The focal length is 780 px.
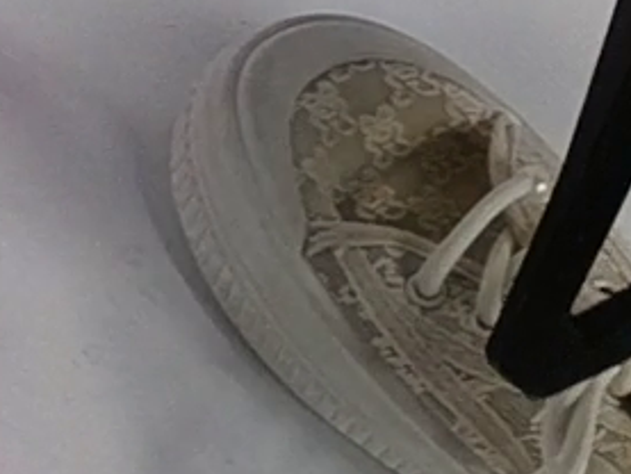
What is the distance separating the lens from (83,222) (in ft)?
0.723

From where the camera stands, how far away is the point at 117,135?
0.237m

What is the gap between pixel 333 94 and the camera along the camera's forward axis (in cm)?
19.5

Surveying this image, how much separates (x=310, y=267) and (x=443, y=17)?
0.511ft

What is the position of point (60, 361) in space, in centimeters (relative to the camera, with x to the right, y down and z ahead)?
(-6.9, 3.2, 19.9)

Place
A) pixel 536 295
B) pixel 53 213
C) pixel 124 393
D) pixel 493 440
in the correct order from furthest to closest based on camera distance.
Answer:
pixel 53 213 → pixel 124 393 → pixel 493 440 → pixel 536 295

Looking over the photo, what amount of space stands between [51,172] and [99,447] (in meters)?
0.085

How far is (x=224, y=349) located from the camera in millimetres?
208

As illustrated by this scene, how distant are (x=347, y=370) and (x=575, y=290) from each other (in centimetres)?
6.4

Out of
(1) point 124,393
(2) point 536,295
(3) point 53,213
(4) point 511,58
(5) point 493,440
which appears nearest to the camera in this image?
(2) point 536,295

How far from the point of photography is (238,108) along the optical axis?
188mm

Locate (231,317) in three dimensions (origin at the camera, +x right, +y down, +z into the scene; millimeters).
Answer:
(-22, 21, 204)

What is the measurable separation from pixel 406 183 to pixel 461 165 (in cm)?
1.9

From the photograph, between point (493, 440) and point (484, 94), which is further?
point (484, 94)

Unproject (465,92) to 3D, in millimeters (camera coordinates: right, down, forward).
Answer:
(40, -39, 205)

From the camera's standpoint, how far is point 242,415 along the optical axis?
7.86 inches

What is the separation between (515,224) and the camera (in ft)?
0.597

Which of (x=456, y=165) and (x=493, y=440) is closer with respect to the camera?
(x=493, y=440)

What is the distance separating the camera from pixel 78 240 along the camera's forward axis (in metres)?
0.217

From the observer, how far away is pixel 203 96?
0.198 m

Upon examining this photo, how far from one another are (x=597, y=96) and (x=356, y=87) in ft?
0.285

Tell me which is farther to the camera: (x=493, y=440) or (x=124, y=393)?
(x=124, y=393)

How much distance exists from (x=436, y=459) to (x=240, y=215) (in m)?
0.072
